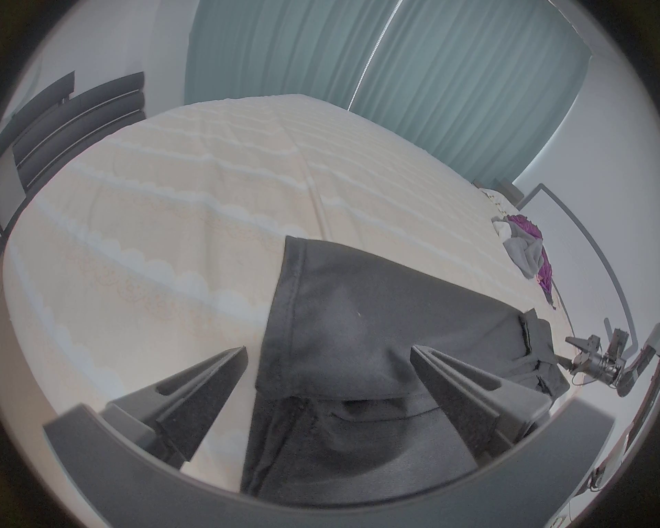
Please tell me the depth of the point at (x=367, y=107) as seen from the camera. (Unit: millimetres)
1065 mm
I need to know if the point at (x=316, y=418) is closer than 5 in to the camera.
yes
